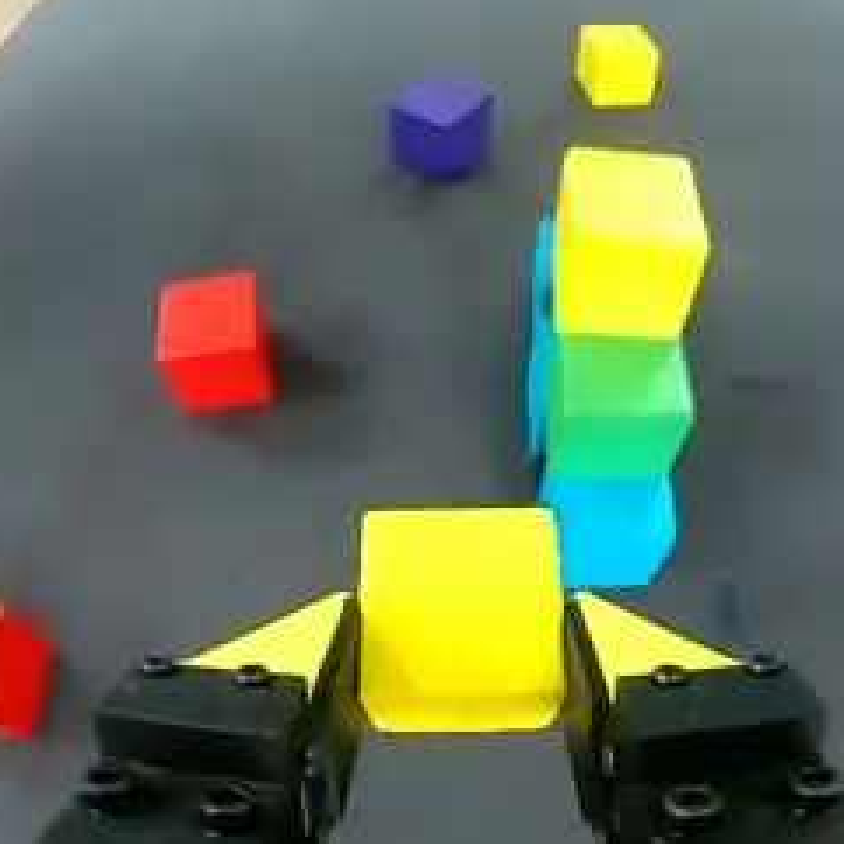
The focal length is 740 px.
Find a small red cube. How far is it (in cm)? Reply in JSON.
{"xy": [211, 344], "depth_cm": 20.5}
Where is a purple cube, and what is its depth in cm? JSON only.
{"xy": [439, 117], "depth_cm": 28.2}
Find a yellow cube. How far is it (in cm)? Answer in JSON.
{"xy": [460, 604], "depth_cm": 10.3}
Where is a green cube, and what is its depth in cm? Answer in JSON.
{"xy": [618, 386], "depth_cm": 16.3}
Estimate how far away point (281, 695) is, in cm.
7.0
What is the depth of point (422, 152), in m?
0.293
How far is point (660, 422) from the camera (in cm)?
16.1
